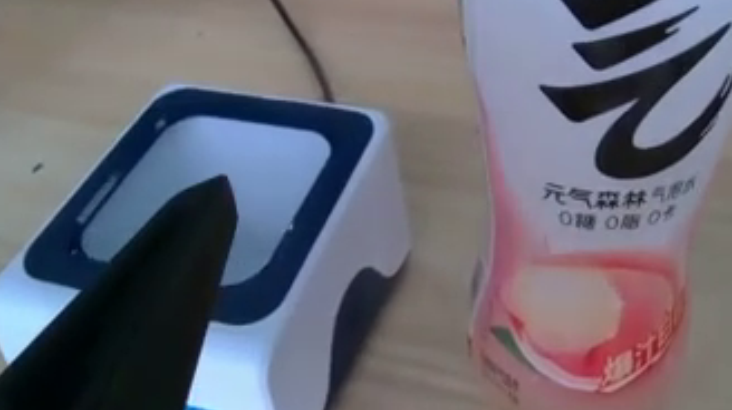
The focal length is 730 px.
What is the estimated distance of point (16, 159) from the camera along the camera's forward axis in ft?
1.188

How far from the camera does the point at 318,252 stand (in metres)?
0.211

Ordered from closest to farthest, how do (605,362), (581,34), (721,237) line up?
(581,34) < (605,362) < (721,237)

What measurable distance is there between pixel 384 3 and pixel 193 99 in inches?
7.52

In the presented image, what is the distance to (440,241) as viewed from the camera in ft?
0.925

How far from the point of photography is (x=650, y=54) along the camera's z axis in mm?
121

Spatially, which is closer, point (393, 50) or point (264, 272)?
point (264, 272)

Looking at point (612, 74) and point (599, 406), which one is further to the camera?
point (599, 406)

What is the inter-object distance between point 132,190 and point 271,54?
0.572ft

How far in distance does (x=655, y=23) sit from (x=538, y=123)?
3.1 centimetres

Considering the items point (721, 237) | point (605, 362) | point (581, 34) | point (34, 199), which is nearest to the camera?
point (581, 34)

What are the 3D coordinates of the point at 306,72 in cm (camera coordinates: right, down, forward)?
(-2.9, -6.8, 38.1)

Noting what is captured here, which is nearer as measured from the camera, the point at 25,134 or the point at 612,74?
the point at 612,74

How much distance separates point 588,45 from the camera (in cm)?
12.3

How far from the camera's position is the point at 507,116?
5.74 inches

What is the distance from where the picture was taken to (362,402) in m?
0.235

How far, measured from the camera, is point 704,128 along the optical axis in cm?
13.7

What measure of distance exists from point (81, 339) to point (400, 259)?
185mm

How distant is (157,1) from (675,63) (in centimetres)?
40.8

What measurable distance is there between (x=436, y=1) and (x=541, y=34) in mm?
304

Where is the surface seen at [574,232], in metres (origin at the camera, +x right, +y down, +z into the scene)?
(0.047, 0.006, 0.158)

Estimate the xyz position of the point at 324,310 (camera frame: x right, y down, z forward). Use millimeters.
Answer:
(-11, 32, 218)

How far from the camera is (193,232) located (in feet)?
0.355
